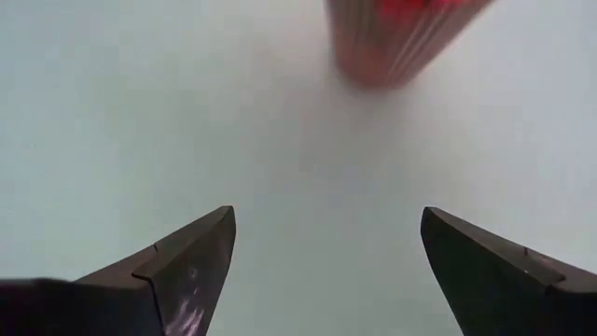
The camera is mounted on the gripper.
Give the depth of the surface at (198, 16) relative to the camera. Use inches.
7.5 in.
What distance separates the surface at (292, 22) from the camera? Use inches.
7.2 in.
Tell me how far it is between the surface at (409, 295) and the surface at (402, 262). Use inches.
0.8 in.
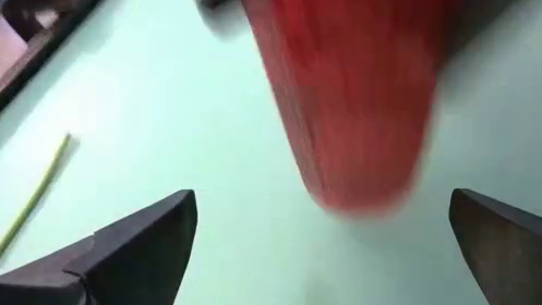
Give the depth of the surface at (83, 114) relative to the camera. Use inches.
12.1 in.
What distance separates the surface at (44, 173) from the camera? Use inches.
10.9 in.
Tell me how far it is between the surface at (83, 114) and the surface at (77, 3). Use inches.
6.8 in.
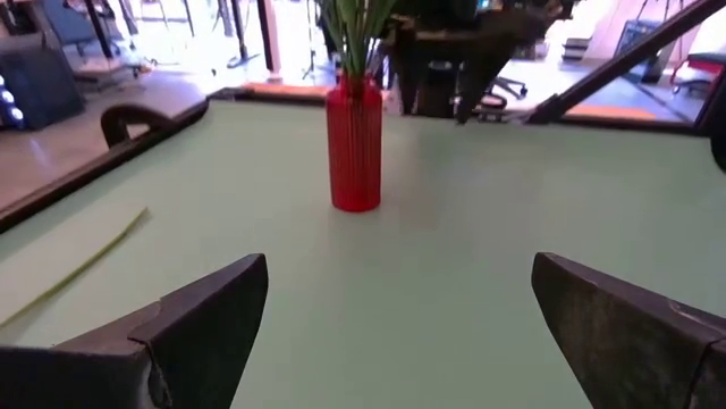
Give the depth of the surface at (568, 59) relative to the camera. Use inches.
144.3 in.
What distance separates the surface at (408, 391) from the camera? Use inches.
8.5 in.
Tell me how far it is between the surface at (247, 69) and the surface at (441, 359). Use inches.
156.5 in.
